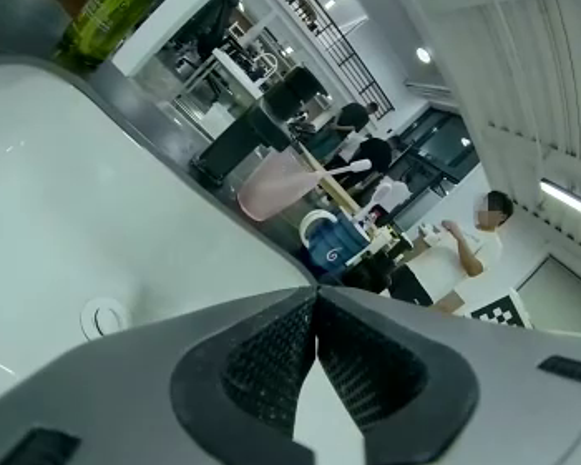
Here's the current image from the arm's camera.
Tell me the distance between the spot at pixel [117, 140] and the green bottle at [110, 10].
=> I get 5.5 inches.
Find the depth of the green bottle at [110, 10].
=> Estimated at 6.4 inches.
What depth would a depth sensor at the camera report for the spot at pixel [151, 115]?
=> The depth is 10.6 inches.
